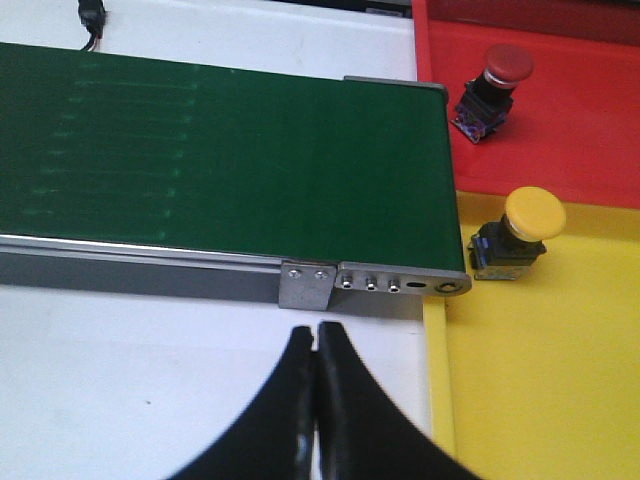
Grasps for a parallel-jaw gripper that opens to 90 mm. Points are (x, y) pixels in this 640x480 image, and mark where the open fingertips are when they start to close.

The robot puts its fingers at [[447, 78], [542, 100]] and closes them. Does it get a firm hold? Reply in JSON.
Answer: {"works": true}

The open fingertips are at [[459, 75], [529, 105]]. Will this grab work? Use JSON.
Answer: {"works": true}

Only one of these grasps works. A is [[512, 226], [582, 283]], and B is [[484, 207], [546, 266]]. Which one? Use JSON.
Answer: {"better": "B", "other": "finger_hits_object"}

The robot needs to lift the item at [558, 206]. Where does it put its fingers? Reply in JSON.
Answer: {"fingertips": [[479, 207], [556, 264]]}

